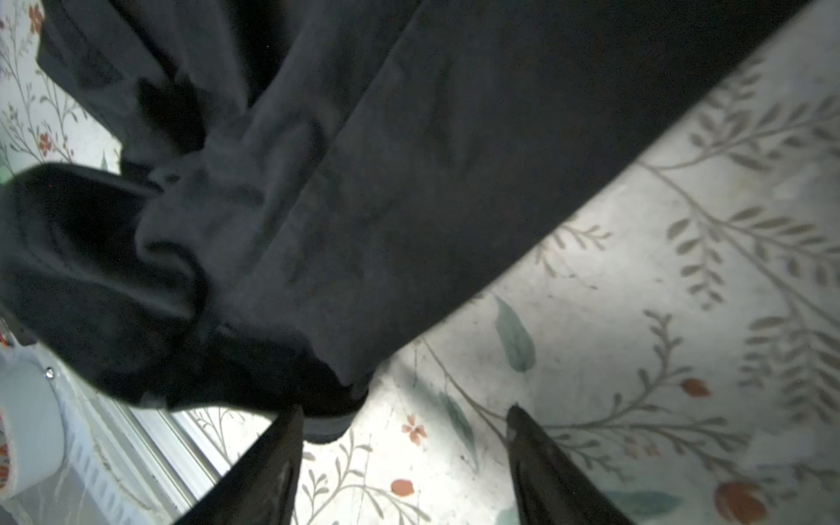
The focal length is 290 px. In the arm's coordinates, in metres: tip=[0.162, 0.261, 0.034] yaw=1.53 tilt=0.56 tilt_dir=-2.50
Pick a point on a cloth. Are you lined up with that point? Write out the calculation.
Cloth: at (360, 150)
Where the gripper would land: (426, 388)
Error right in the picture ≈ -0.013 m
Error up in the picture ≈ 0.082 m
Picture right, in the arm's axes = (cos(yaw), sin(yaw)) = (cos(1.53), sin(1.53)) = (0.041, 0.999)
Picture up, in the arm's axes = (-sin(yaw), cos(yaw)) = (-0.999, 0.041)
Move = error right × picture right + error up × picture up = -0.013 × (0.041, 0.999) + 0.082 × (-0.999, 0.041) = (-0.082, -0.010) m
Goal = tip + move = (0.162, 0.261) + (-0.082, -0.010) = (0.080, 0.251) m
Length of the move = √((-0.082)² + (-0.010)²) = 0.083 m
Lined up (within 0.02 m)? 0.083 ≥ 0.02, so no
